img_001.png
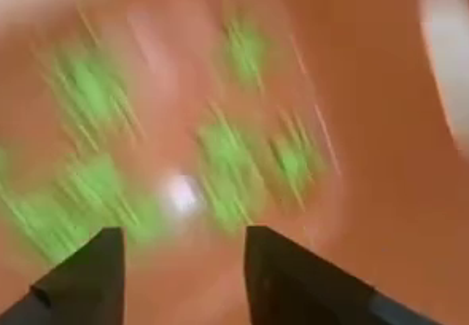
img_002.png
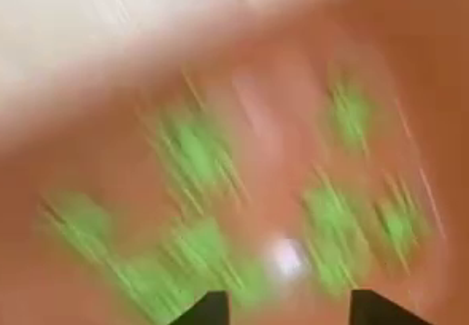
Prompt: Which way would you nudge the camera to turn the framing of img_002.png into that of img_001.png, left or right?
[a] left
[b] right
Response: [b]

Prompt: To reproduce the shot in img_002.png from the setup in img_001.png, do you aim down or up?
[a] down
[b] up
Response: [b]

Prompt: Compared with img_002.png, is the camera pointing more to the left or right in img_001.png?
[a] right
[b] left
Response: [a]

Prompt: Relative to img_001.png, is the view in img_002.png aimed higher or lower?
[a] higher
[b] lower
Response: [a]

